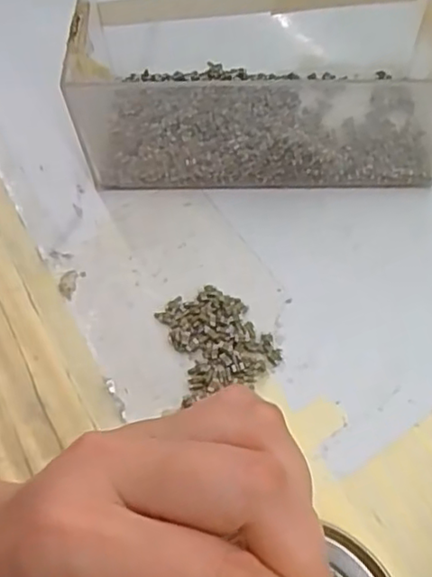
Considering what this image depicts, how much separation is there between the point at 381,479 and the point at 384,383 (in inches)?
1.56

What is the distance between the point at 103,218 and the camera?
31.7 centimetres

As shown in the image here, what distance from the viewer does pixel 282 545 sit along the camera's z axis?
150 millimetres

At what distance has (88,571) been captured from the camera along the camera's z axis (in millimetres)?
145

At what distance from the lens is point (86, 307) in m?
0.293

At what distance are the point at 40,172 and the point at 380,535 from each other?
23.4 centimetres

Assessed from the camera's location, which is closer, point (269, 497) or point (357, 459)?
point (269, 497)

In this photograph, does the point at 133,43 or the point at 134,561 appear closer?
the point at 134,561

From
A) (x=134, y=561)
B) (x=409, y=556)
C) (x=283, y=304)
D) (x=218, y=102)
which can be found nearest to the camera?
(x=134, y=561)

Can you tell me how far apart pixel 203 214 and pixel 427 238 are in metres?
0.110

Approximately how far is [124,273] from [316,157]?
0.107 metres

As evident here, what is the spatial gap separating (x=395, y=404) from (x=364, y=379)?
16mm

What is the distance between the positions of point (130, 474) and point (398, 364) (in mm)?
151

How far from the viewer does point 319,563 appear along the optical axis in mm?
155

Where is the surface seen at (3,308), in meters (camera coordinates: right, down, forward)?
(-0.093, 0.008, 0.283)

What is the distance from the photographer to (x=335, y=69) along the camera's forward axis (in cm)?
35.8

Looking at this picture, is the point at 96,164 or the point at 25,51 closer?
the point at 96,164

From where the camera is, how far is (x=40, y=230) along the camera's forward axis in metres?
0.313

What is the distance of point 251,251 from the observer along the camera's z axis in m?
0.303

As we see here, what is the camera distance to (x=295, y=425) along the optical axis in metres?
0.262

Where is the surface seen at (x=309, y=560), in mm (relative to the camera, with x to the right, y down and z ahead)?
(22, 63, 153)

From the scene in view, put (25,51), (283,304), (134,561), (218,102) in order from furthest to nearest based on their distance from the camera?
(25,51) > (218,102) > (283,304) > (134,561)

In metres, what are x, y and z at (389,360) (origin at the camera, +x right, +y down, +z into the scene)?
(0.074, 0.030, 0.273)
